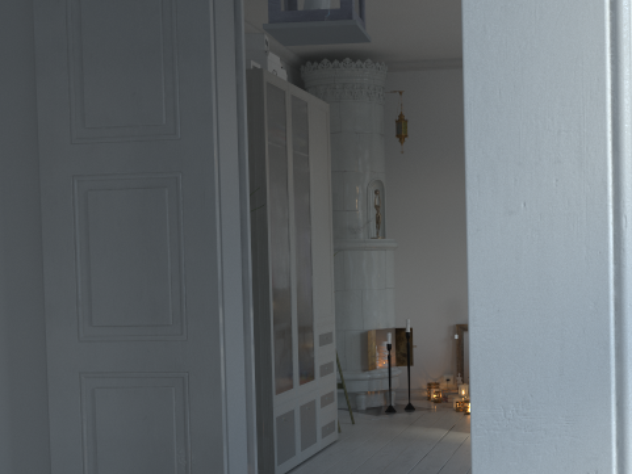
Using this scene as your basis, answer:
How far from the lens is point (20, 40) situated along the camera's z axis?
4499 millimetres

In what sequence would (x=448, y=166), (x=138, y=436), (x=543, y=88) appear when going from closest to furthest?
(x=543, y=88), (x=138, y=436), (x=448, y=166)

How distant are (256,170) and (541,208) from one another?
17.3 ft

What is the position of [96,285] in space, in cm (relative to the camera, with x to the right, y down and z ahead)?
(-79, 18, 432)

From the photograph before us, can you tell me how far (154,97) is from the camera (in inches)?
168

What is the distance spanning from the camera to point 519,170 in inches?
37.9

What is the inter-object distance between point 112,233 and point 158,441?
773mm

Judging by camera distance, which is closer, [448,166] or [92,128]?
[92,128]

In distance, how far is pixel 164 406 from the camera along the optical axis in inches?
167

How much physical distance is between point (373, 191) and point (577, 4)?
27.8 ft

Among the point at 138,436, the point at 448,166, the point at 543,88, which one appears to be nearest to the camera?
the point at 543,88

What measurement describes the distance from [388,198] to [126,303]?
5713mm

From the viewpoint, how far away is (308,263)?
6650mm

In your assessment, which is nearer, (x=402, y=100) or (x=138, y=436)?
(x=138, y=436)

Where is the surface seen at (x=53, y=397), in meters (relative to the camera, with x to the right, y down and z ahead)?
(-0.96, 0.59, 4.36)

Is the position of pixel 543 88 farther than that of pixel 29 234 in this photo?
No

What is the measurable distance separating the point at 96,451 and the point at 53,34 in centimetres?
152

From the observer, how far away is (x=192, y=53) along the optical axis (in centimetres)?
424

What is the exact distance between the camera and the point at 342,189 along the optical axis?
30.2ft

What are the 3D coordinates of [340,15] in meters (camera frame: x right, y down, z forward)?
(0.06, -0.53, 2.82)

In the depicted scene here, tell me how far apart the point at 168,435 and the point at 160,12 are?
59.5 inches

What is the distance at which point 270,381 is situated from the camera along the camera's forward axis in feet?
20.2

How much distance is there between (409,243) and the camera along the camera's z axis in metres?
9.78
